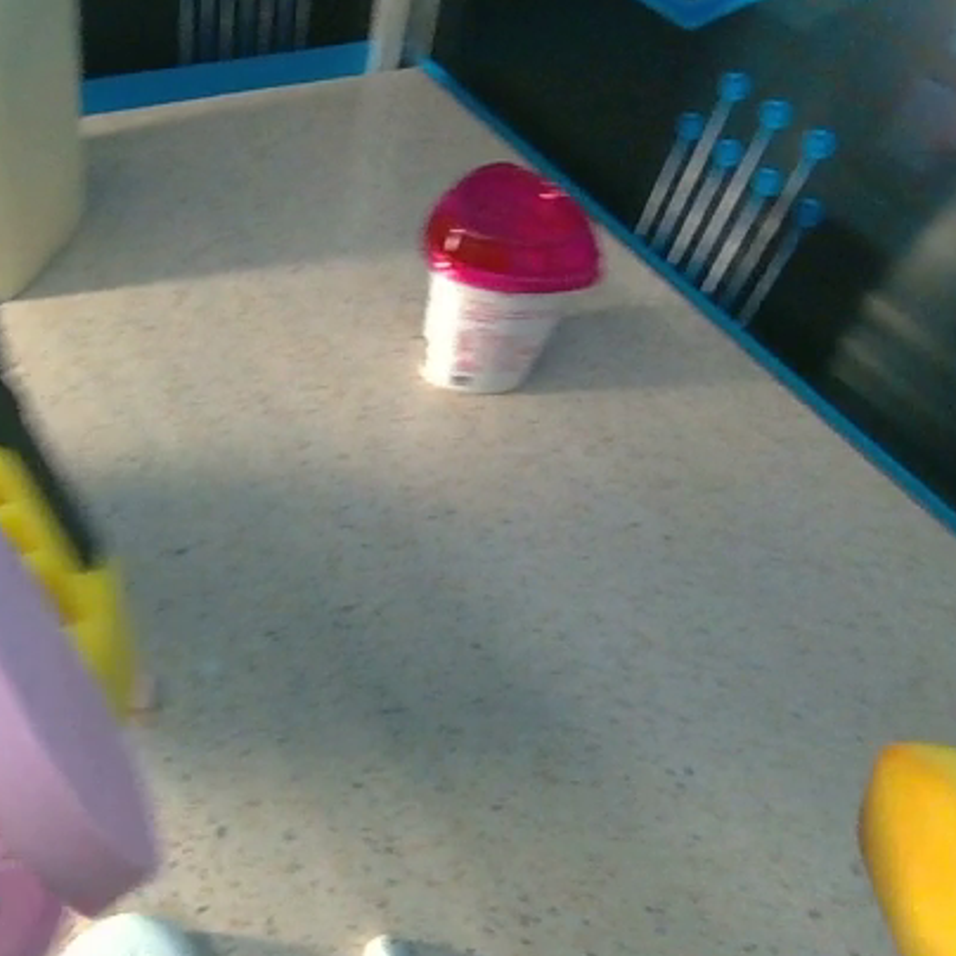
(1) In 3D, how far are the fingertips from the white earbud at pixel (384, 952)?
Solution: 28.4 centimeters
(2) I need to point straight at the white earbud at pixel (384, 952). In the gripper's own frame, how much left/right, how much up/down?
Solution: 0.2 centimeters left, then 24.0 centimeters down
